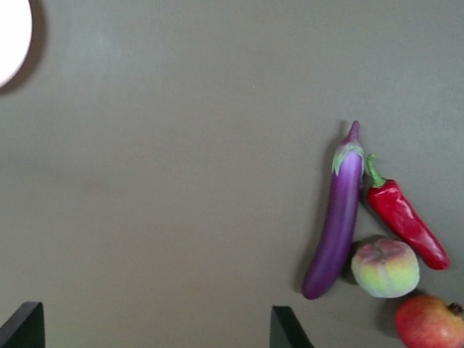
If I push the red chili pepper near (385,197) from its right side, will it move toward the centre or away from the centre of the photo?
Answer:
toward the centre
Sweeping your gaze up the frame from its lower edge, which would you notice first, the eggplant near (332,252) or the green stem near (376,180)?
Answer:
the eggplant
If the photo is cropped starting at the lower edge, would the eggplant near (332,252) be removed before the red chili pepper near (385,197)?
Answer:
yes
